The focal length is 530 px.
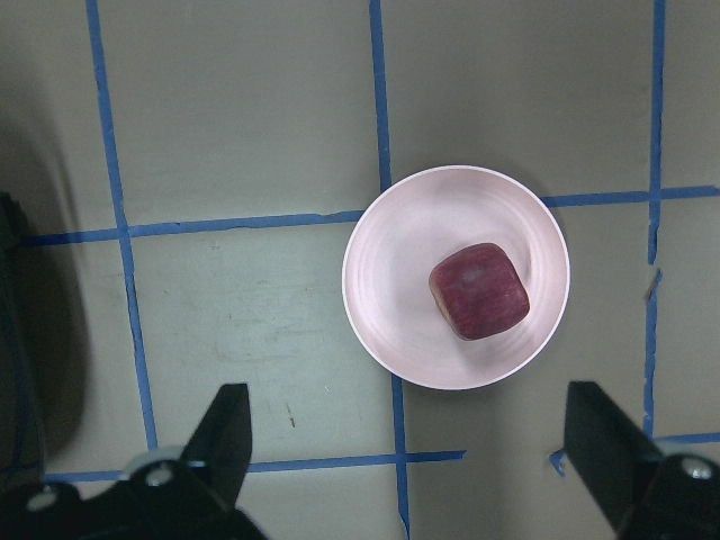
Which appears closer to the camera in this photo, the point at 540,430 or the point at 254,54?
the point at 254,54

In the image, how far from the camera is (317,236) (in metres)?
0.473

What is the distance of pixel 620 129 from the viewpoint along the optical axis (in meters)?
0.459

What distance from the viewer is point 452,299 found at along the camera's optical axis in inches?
16.03

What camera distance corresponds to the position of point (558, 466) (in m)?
0.509

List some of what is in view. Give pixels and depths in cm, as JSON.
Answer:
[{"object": "apple", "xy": [478, 289], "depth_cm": 40.1}]

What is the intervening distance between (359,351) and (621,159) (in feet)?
0.953

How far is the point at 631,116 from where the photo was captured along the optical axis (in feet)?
1.499

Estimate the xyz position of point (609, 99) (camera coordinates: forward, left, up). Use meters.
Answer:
(0.454, -0.207, 0.146)

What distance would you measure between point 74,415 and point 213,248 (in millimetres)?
213

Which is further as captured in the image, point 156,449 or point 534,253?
point 156,449

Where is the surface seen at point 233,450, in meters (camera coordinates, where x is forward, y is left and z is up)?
(0.127, 0.033, -0.044)

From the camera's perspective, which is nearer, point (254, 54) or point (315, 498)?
point (254, 54)

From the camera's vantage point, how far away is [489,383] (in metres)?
0.465

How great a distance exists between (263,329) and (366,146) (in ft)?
0.623

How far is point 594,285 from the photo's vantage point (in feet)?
1.579

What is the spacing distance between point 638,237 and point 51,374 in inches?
21.90

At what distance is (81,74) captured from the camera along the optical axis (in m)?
0.448
